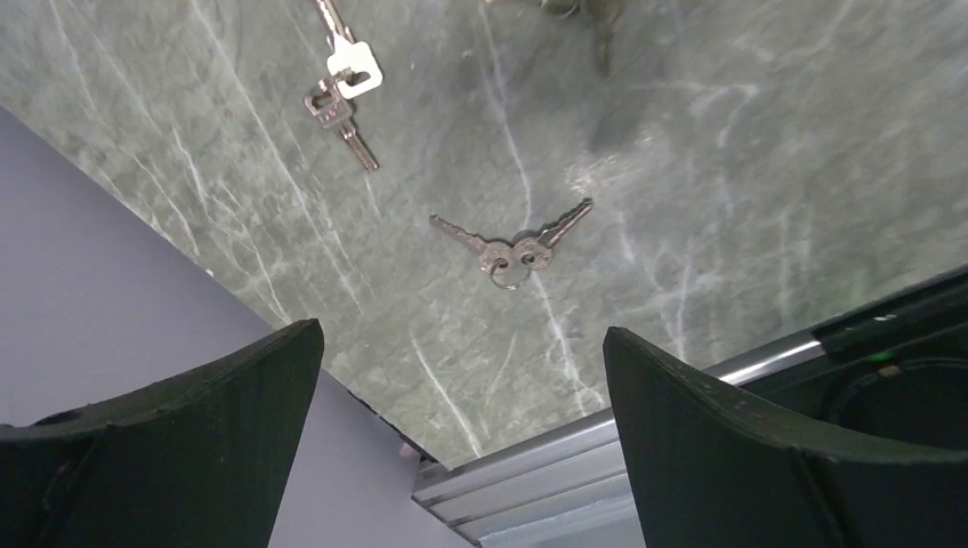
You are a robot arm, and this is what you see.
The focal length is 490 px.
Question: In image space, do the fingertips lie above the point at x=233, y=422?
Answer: Yes.

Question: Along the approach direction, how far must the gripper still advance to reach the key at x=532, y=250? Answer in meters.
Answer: About 0.072 m.

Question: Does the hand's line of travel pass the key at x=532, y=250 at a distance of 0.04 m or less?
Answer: No.

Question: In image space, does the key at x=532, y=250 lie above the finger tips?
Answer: Yes.

